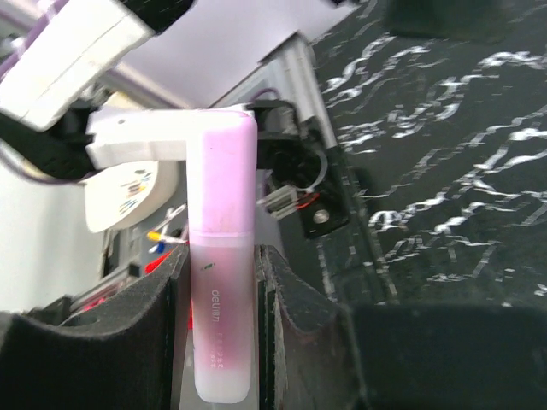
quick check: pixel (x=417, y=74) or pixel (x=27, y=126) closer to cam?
pixel (x=27, y=126)
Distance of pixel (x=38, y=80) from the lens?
approximately 13.0 inches
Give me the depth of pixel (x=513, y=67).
approximately 17.1 inches
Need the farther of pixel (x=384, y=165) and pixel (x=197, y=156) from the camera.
pixel (x=384, y=165)
